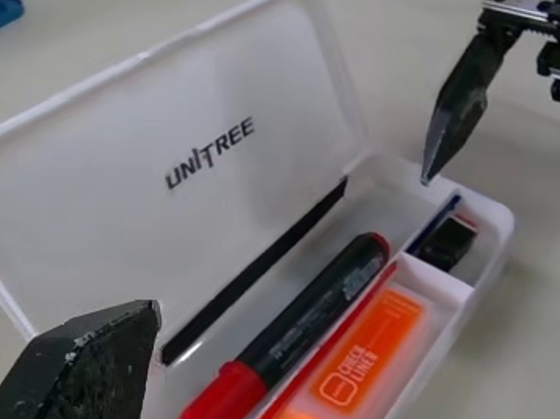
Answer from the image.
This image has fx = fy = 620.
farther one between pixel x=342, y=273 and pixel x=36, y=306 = pixel x=342, y=273
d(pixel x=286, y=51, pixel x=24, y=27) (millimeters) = 240
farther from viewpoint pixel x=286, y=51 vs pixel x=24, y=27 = pixel x=24, y=27
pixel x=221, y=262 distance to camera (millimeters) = 260
